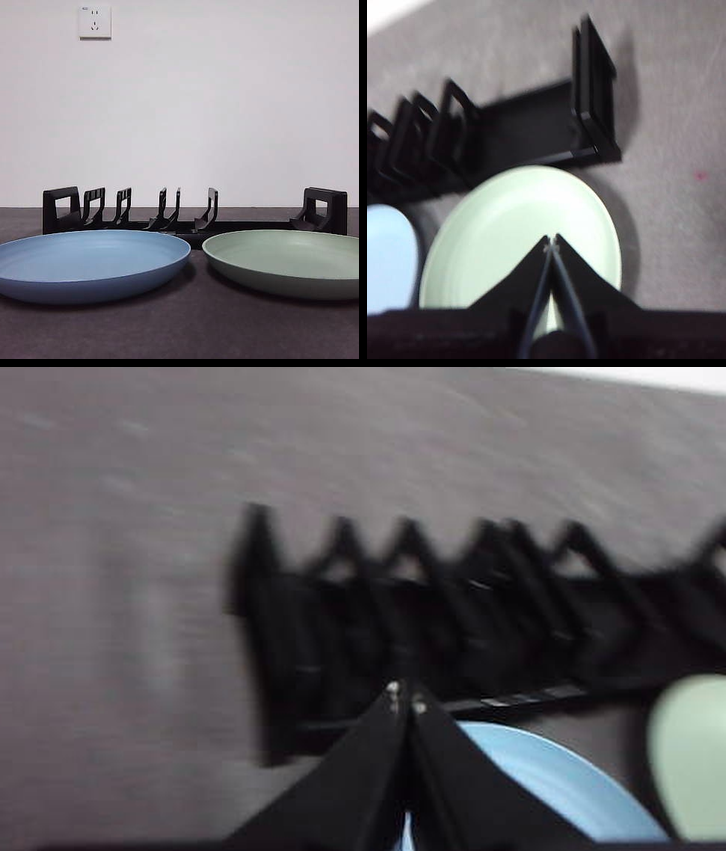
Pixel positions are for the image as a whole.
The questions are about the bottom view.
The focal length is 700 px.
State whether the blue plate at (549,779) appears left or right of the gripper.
I'm going with right.
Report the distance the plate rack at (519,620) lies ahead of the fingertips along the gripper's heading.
27.0 centimetres more.
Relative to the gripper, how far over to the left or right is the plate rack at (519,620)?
6.9 centimetres to the right to line up with the plate rack at (519,620).
